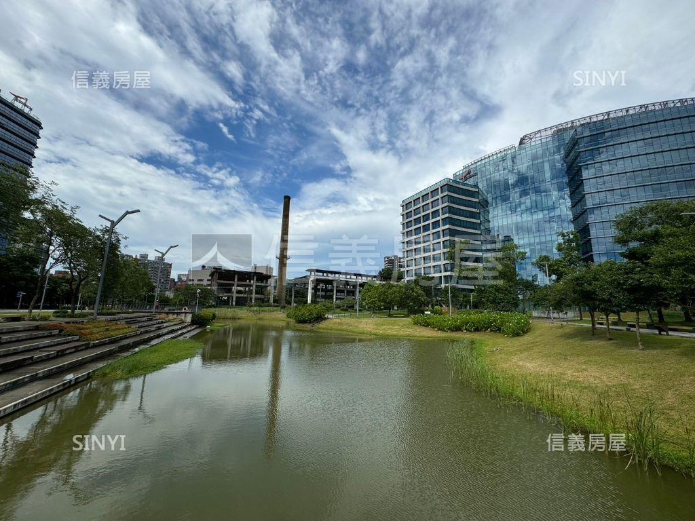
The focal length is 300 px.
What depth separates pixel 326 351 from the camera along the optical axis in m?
26.1

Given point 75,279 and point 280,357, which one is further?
point 75,279

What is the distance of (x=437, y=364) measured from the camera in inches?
806

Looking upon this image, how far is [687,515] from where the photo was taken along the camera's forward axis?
6.02 m

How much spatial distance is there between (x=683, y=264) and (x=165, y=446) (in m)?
22.6

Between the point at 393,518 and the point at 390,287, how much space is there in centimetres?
5218

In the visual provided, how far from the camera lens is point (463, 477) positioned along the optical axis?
722cm

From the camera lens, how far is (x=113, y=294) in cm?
4928

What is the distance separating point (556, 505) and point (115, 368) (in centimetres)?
1883

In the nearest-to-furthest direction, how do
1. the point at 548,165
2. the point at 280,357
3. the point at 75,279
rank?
the point at 280,357 → the point at 75,279 → the point at 548,165

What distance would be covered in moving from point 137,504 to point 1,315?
133 ft

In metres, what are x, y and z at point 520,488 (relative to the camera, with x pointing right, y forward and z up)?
(3.90, 6.81, -5.13)

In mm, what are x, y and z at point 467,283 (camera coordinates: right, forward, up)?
(30850, 77625, -5996)

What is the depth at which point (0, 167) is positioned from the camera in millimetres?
24594

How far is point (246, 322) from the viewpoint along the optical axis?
204 feet

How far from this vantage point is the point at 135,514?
5.59 m

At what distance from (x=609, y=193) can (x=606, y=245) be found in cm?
1171

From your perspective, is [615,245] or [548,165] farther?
[548,165]

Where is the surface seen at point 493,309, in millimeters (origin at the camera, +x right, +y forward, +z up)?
(21562, 44688, -7254)

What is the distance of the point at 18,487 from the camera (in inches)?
243

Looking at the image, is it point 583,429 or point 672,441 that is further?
point 583,429

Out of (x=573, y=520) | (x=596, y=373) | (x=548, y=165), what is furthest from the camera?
(x=548, y=165)

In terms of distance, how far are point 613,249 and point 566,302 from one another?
5402 centimetres
